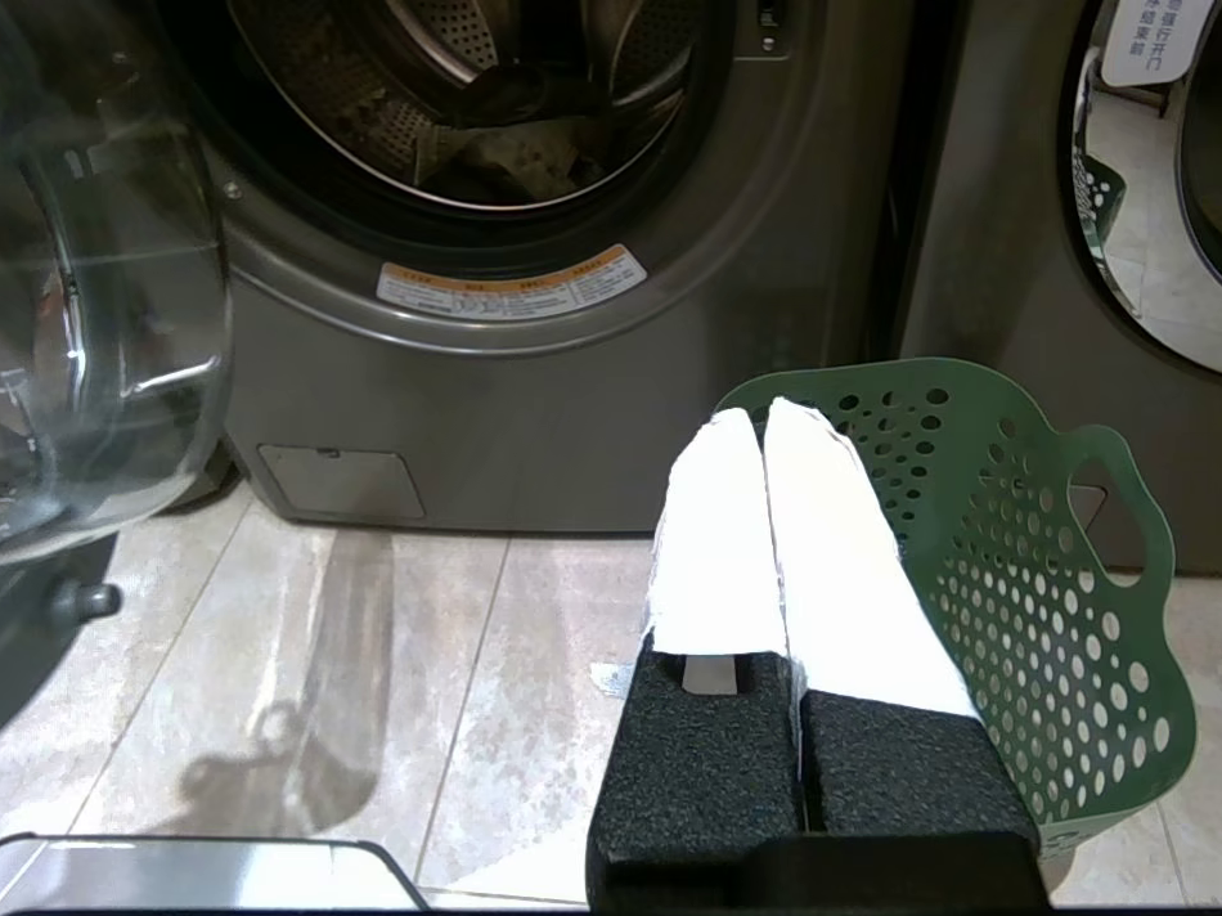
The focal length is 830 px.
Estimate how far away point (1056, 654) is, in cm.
66.2
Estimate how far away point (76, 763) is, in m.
0.81
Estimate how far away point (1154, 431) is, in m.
0.78
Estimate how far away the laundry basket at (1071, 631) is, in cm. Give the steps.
True size ≈ 38.1 cm
Edge pixels: (878, 363), (1177, 778)
Apparent size = √((1177 - 878)² + (778 - 363)²) = 511 px
Depth = focal length × true size / apparent size = 830 × 38.1 / 511 = 61.9 cm
